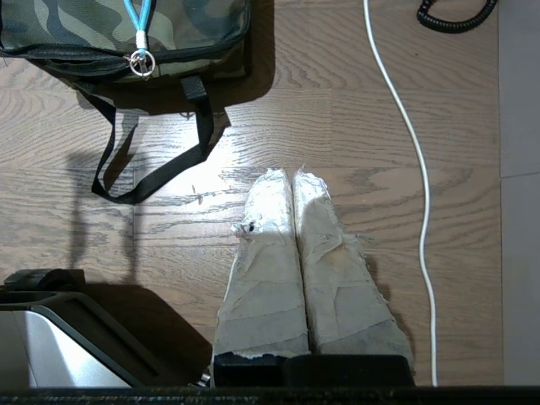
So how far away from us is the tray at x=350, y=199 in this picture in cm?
no tray in this image
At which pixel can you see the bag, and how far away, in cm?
x=116, y=28, 43.5 centimeters
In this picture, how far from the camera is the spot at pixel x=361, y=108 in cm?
59.9
